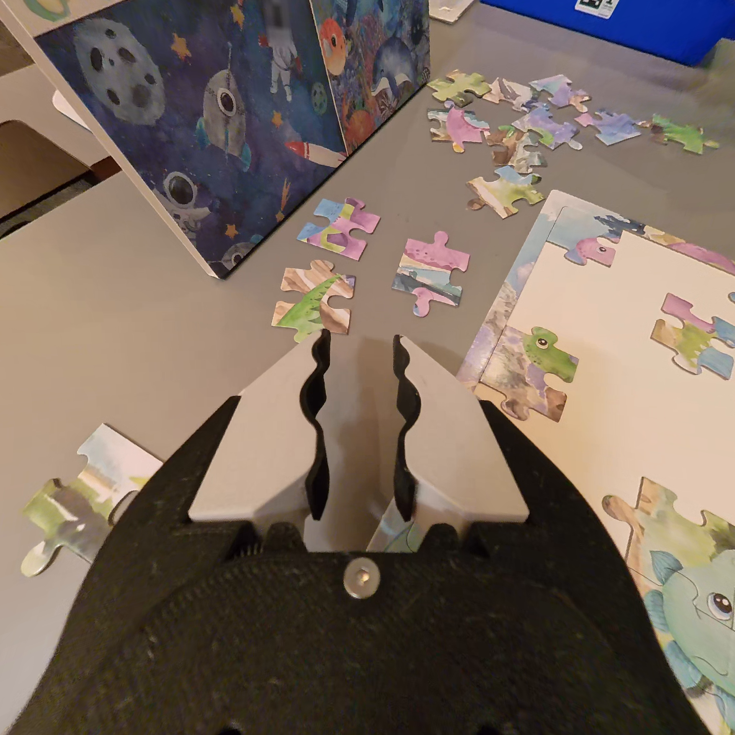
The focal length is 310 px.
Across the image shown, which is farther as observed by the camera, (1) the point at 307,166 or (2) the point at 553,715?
(1) the point at 307,166

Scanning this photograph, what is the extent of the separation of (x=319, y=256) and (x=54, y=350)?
162mm

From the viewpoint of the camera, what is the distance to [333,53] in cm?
20.7

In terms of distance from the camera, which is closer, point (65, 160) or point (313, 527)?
point (313, 527)

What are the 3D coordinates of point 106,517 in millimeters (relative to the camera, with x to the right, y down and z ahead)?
(-120, 69, 142)

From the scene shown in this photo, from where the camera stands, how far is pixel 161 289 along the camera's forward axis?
19.4 centimetres

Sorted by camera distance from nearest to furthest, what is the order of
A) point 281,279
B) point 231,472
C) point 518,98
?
point 231,472, point 281,279, point 518,98

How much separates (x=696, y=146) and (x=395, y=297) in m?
0.337

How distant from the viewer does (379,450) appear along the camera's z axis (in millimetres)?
161

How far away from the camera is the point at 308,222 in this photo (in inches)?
8.78

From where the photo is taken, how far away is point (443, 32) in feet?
1.152

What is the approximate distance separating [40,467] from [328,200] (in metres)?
0.233

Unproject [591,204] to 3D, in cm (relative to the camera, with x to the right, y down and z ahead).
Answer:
(17.8, -12.9, 24.6)

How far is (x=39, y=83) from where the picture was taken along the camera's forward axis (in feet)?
0.898

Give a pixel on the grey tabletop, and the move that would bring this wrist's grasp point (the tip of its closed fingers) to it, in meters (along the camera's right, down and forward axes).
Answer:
[119,318], offset (-0.148, -0.015, 0.032)

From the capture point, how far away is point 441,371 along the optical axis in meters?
0.107

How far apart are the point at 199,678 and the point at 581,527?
6.8 centimetres

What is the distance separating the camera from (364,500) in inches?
5.95
